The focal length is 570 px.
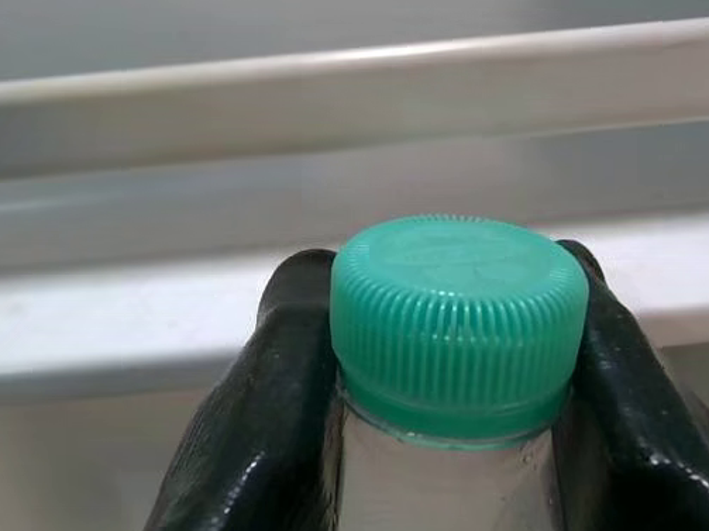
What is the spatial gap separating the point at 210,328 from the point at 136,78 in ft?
0.150

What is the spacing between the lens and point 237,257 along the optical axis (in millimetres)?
128

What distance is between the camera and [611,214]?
0.125 metres

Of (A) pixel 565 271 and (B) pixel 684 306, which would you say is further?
(B) pixel 684 306

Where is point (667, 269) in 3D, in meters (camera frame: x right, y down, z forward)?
(0.061, 0.001, 0.108)

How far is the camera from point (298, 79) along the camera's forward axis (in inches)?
3.16

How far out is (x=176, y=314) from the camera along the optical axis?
0.369 ft

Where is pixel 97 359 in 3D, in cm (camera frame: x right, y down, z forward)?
(-4.6, 1.7, 10.8)

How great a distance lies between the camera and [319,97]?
80 mm

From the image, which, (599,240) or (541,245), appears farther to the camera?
(599,240)

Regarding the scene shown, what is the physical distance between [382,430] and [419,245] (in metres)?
0.023

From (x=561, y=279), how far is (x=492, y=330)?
0.041ft

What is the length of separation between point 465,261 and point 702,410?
0.030 m

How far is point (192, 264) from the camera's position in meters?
0.126

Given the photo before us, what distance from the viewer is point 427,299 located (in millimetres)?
61

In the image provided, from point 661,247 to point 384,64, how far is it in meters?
0.073

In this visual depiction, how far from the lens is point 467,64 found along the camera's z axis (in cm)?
7.8

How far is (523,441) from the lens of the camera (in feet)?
0.221

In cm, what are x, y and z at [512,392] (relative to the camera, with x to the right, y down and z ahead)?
(1.7, 1.4, 6.1)

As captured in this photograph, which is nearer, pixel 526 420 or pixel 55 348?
pixel 526 420
